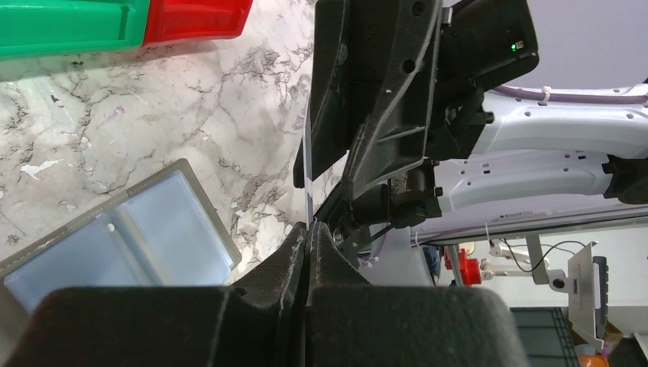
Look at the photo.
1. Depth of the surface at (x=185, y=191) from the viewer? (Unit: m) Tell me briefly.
The camera is separated from the surface at (x=185, y=191) by 0.255 meters.
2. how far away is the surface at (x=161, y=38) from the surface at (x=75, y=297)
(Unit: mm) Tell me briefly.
The estimated distance from the surface at (x=161, y=38) to the surface at (x=75, y=297) is 248 millimeters.
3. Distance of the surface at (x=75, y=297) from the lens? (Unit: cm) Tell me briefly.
From where the picture was taken, the surface at (x=75, y=297) is about 3.3 centimeters away.
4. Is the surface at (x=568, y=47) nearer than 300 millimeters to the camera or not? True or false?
false
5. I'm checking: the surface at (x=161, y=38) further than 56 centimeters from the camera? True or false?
false
